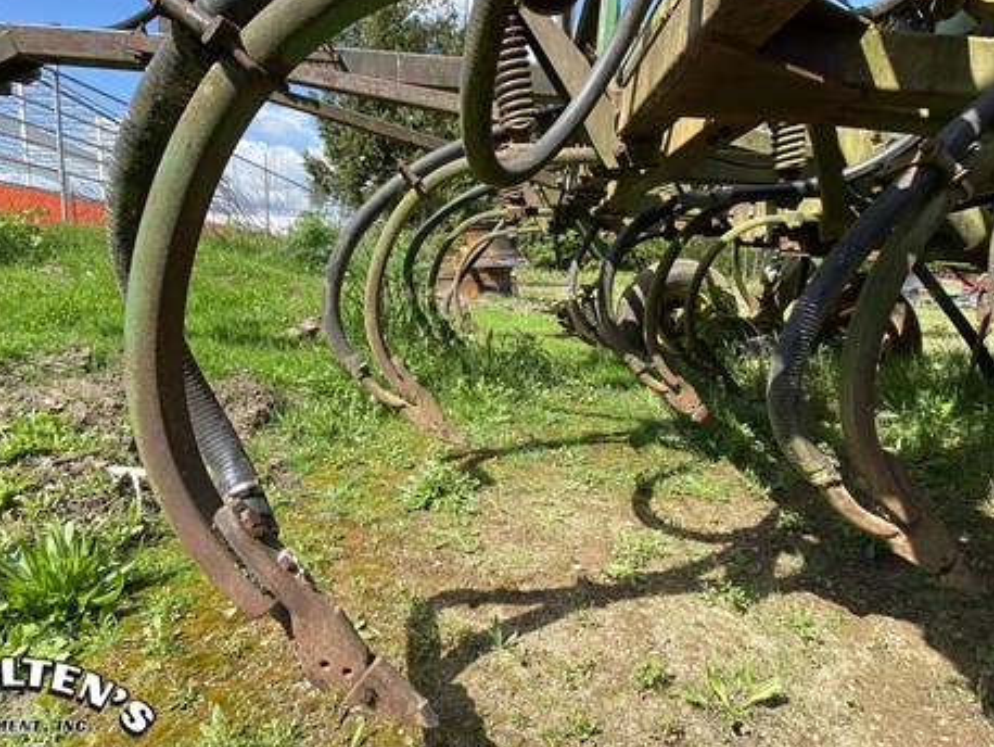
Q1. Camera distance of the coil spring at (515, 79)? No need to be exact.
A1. 1.36 m from the camera.

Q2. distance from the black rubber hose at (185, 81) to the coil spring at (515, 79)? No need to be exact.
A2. 0.78 m or so.

